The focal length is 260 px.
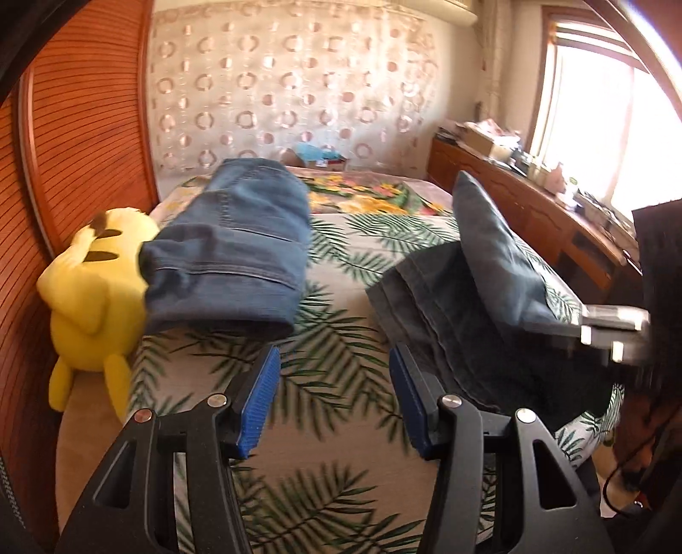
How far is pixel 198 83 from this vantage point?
123.3cm

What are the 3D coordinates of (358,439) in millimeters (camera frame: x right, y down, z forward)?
(17, 112, 171)

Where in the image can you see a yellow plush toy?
[92, 298]

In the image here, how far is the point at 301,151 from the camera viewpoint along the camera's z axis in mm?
1743

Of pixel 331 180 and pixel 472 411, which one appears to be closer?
pixel 472 411

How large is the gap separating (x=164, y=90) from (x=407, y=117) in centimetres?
184.4

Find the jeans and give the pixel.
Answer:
(469,294)

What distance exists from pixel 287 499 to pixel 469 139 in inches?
82.58

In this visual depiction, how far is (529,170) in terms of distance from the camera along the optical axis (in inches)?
50.91

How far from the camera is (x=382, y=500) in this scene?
13.4 cm

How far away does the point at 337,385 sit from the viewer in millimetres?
204

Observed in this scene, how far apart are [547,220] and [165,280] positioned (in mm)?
1570

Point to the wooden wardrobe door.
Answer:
(64, 171)

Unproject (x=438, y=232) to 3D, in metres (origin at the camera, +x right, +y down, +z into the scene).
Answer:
(0.178, -0.093, 0.426)

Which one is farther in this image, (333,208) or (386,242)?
(333,208)

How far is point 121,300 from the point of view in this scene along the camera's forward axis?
1.144ft

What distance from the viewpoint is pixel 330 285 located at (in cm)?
29.3

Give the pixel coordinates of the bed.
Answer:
(341, 273)

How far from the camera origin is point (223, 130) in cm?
152.3

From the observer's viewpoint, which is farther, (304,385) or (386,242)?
(386,242)

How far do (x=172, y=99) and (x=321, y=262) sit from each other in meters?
1.96
